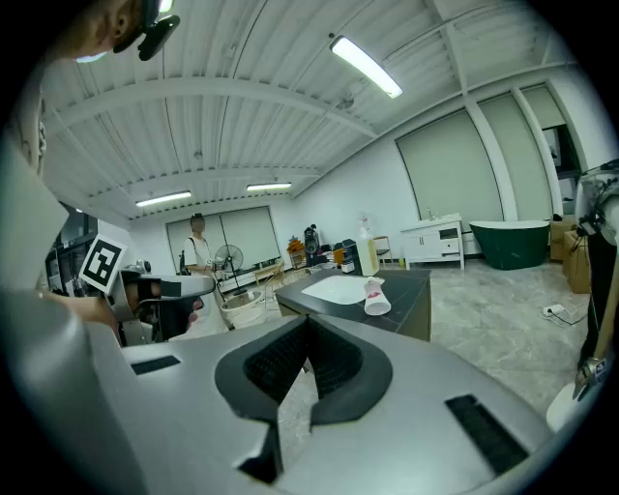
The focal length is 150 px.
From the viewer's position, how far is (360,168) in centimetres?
326.0

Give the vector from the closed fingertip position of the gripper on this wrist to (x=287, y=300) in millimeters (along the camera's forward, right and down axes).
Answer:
(680, -116, 257)

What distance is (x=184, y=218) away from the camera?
146.60 inches

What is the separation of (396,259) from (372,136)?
273.6cm

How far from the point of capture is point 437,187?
6.911 feet

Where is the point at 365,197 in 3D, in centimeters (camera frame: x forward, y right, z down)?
(335.8, 135.8, -116.0)

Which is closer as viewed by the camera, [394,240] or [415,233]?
[415,233]

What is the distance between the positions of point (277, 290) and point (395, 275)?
733 mm

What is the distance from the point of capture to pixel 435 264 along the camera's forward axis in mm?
2153

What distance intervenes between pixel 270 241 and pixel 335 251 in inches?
105.15

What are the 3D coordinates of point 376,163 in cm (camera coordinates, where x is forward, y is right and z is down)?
(290.6, 152.5, -184.9)

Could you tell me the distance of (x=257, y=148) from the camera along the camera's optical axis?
95.04 inches

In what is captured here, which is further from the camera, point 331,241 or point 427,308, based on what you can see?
point 331,241

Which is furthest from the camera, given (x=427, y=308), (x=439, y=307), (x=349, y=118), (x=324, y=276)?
(x=349, y=118)

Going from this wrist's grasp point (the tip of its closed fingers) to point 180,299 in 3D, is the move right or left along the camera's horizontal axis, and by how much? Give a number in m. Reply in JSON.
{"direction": "left", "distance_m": 0.157}

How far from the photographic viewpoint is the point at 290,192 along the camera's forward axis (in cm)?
555.1

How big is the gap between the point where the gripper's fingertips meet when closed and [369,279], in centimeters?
60.0

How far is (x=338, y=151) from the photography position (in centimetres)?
327.7

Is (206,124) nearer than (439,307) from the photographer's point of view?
No

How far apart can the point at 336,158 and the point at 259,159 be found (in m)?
1.959

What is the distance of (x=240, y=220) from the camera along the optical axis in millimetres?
4767

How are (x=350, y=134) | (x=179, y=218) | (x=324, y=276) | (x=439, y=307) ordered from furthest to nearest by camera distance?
(x=179, y=218) > (x=350, y=134) > (x=439, y=307) > (x=324, y=276)

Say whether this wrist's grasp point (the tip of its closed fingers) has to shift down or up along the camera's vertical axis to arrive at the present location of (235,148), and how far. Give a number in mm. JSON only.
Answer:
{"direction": "up", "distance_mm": 1804}

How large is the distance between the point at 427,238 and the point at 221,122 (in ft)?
11.801

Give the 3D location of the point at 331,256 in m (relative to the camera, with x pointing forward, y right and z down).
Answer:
(3.924, 0.587, 0.317)

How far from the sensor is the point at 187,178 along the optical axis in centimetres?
226.6

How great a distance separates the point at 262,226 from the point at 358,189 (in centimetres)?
347.6
